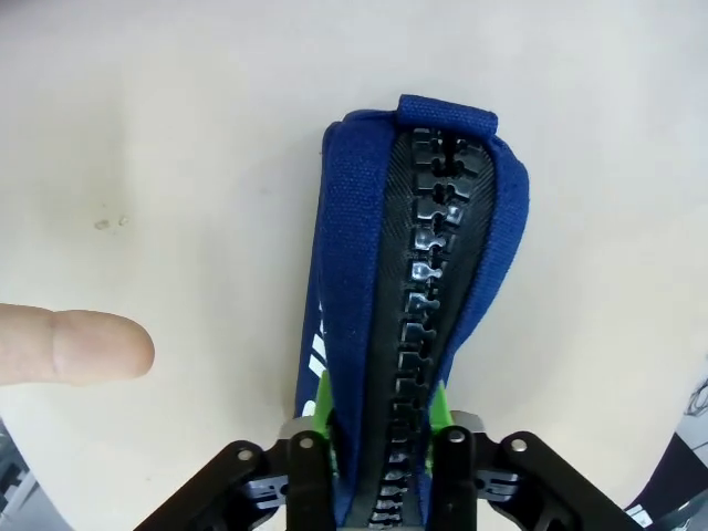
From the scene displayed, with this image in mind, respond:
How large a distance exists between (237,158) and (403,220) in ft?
0.36

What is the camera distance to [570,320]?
21.9 cm

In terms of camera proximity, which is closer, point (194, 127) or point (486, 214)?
point (486, 214)

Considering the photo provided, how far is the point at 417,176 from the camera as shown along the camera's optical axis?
0.10 metres

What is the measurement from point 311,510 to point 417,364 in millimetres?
49

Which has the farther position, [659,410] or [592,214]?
[659,410]

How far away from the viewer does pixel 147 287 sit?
195 mm

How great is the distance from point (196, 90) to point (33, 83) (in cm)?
10.5

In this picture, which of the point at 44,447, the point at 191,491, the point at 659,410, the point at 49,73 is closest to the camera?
the point at 191,491

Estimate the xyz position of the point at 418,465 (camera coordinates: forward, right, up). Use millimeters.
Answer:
(119, 21, -63)

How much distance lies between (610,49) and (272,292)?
22.8cm

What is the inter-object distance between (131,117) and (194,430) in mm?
188

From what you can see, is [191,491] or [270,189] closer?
[191,491]

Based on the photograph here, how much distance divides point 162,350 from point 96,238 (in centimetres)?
7.3

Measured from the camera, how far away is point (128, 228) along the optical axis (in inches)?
7.24

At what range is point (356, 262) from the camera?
0.343 feet

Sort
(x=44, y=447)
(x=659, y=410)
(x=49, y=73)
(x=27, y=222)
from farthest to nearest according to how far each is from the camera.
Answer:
(x=659, y=410)
(x=44, y=447)
(x=27, y=222)
(x=49, y=73)

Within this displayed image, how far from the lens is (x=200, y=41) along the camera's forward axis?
15.6 cm

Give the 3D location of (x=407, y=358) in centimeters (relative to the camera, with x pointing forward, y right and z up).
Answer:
(10.9, 1.5, -2.4)

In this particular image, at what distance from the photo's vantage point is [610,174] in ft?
0.62

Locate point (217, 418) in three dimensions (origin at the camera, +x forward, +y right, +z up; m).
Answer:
(0.226, -0.084, -0.091)

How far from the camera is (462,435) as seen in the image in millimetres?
106

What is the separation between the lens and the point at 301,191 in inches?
7.24
